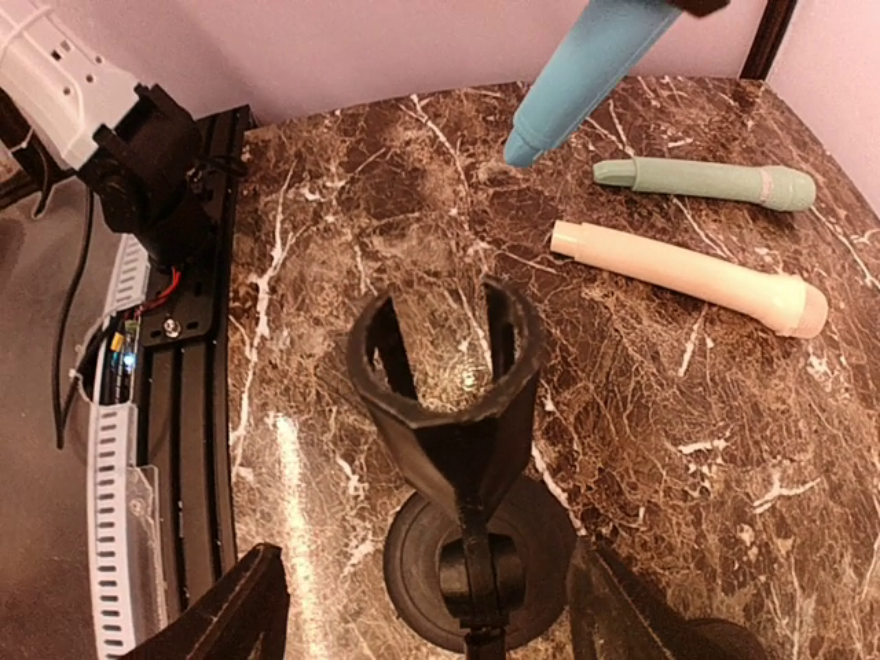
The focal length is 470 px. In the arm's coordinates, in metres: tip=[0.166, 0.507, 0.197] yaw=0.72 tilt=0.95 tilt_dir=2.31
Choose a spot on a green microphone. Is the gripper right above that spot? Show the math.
Green microphone: pixel (774, 186)
Spot straight below the gripper: (429, 570)
Error right in the image ≈ 0.320 m
Error up in the image ≈ 0.283 m
Image right, in the arm's axes = (cos(yaw), sin(yaw)) = (cos(0.72), sin(0.72)) = (0.752, 0.659)
Image up, in the arm's axes = (-sin(yaw), cos(yaw)) = (-0.659, 0.752)
Move = error right · image right + error up · image up = 0.320 · (0.752, 0.659) + 0.283 · (-0.659, 0.752) = (0.054, 0.424) m
Goal = tip + move = (0.166, 0.507) + (0.054, 0.424) = (0.220, 0.931) m
Distance to move = √(0.054² + 0.424²) = 0.427 m
Lined up (within 0.02 m)? 0.427 ≥ 0.02, so no
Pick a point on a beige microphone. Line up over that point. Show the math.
Beige microphone: pixel (789, 305)
Spot straight below the gripper: (429, 570)
Error right in the image ≈ 0.264 m
Error up in the image ≈ 0.150 m
Image right, in the arm's axes = (cos(yaw), sin(yaw)) = (cos(0.72), sin(0.72)) = (0.752, 0.659)
Image up, in the arm's axes = (-sin(yaw), cos(yaw)) = (-0.659, 0.752)
Move = error right · image right + error up · image up = 0.264 · (0.752, 0.659) + 0.150 · (-0.659, 0.752) = (0.100, 0.287) m
Goal = tip + move = (0.166, 0.507) + (0.100, 0.287) = (0.266, 0.794) m
Distance to move = √(0.100² + 0.287²) = 0.304 m
Lined up before moving (within 0.02 m)? 0.304 ≥ 0.02, so no
